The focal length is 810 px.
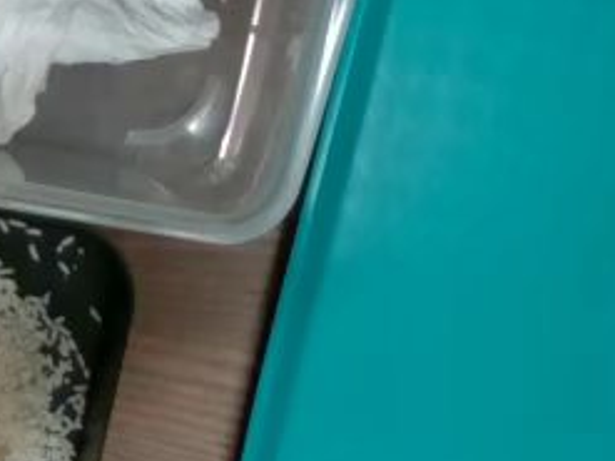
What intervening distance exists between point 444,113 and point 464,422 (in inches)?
4.90

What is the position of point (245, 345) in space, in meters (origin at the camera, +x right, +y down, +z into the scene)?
(-0.025, 0.045, 0.319)

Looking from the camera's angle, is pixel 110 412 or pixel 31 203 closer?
pixel 31 203

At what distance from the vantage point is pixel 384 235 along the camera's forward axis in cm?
32.1

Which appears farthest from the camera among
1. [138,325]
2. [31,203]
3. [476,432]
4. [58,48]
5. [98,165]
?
[476,432]

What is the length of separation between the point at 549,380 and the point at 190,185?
166mm

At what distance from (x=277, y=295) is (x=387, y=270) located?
0.044 meters

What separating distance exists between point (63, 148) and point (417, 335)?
0.155 m

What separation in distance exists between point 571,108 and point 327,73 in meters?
0.155

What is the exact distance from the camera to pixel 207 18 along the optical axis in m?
0.279

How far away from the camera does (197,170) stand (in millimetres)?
302

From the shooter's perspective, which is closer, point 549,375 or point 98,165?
point 98,165

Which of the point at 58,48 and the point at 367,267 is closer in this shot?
the point at 58,48

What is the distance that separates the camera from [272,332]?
0.307 meters

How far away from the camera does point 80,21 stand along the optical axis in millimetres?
266

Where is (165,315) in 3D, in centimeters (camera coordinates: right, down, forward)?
(-5.6, 3.3, 31.2)

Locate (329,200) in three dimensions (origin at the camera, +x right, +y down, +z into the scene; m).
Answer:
(0.008, -0.011, 0.315)

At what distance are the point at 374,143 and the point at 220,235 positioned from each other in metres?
0.124

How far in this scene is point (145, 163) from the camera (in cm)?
29.6

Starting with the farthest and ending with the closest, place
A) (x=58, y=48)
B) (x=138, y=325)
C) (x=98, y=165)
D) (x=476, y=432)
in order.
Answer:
(x=476, y=432)
(x=138, y=325)
(x=98, y=165)
(x=58, y=48)

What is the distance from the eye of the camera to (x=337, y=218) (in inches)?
12.45

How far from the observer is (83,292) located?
302mm

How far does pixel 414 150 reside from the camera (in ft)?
1.044
